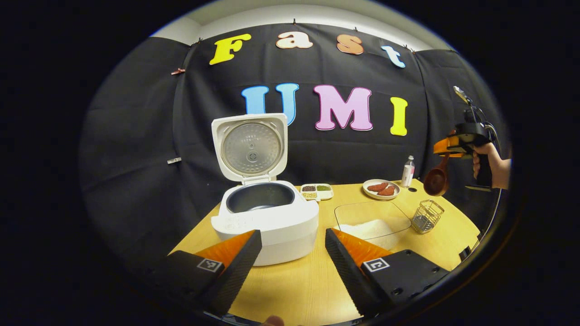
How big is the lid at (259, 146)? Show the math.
True size ≈ 24.0 cm
Endpoints: (216, 153), (287, 143)
Apparent size = √((287 − 216)² + (153 − 143)²) = 72 px
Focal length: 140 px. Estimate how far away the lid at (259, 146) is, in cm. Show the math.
Depth = focal length × true size ÷ apparent size = 140 × 24.0 ÷ 72 = 46.7 cm
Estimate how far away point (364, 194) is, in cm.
62.9
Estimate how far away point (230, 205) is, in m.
0.39
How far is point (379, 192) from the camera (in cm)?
60.7
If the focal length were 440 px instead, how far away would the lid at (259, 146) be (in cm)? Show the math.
Depth = focal length × true size ÷ apparent size = 440 × 24.0 ÷ 72 = 146.7 cm
